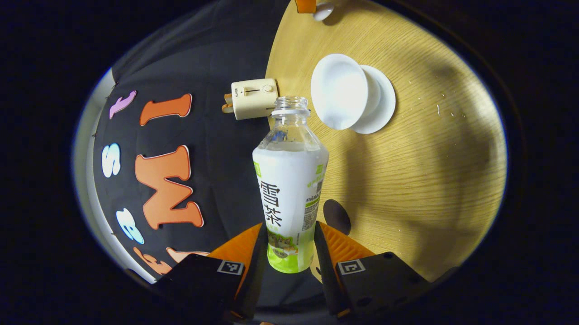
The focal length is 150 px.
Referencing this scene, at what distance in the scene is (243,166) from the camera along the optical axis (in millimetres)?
511

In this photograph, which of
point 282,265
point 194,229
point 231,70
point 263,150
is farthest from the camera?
point 231,70

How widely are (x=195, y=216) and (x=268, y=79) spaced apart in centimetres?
61.3

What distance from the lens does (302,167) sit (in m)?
0.09

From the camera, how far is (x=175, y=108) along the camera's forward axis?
457 mm

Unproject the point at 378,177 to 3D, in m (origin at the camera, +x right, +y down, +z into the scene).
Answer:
(0.123, 0.019, 0.176)

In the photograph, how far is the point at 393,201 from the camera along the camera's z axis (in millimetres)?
150

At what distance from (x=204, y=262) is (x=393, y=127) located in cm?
22.7

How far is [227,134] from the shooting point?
51.4 cm

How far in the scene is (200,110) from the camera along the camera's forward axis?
19.44 inches

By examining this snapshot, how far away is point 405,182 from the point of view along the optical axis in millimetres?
131

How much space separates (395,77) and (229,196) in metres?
0.56

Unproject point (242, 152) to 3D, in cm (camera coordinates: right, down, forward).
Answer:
(-17.9, -5.6, 51.9)

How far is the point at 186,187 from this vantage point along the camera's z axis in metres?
0.43

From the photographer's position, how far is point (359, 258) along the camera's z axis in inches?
2.80

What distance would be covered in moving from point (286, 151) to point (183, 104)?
2.269 ft

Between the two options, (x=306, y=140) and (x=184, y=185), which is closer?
(x=306, y=140)

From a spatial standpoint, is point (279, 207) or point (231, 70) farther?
point (231, 70)

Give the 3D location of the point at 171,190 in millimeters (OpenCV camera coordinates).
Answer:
(-455, 107, 406)

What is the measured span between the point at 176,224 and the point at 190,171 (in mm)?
259

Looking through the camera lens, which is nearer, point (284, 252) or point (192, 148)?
point (284, 252)

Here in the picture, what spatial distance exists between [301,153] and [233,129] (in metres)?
0.52

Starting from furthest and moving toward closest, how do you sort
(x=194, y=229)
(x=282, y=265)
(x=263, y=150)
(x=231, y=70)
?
(x=231, y=70)
(x=194, y=229)
(x=282, y=265)
(x=263, y=150)
